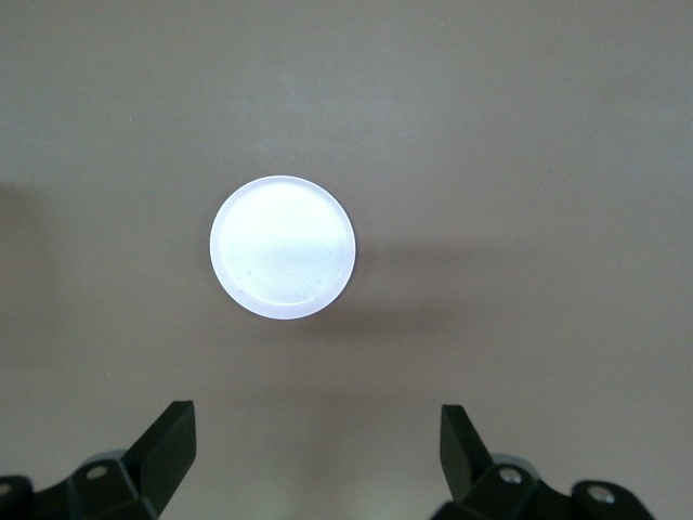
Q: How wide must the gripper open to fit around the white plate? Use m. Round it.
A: 0.19
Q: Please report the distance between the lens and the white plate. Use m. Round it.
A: 0.55
